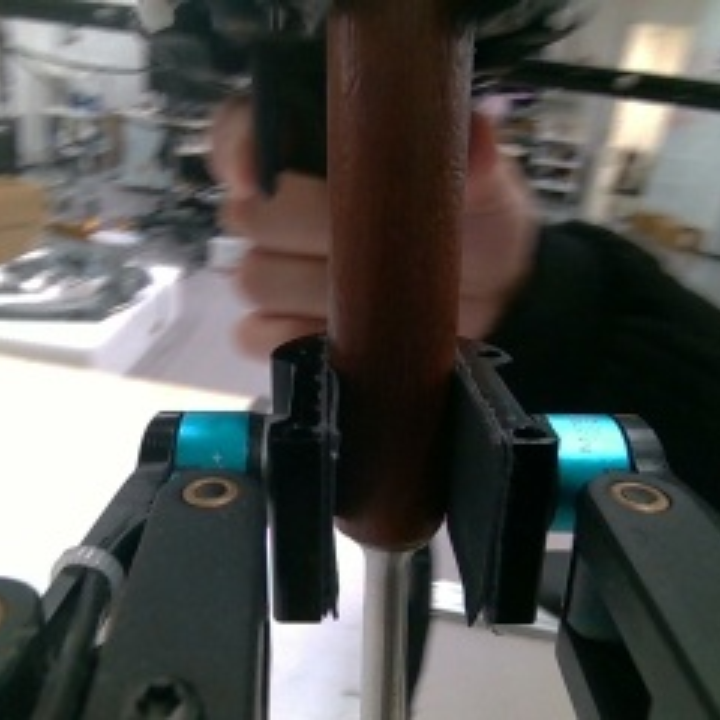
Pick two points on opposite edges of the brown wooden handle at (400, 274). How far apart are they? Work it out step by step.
Actual size ≈ 1.8 cm
Endpoints: (331, 274), (457, 274)
Size in the image = 457 - 331 = 126 px
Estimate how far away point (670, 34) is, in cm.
353.3
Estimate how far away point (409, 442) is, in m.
0.094
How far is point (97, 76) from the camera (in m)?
4.046
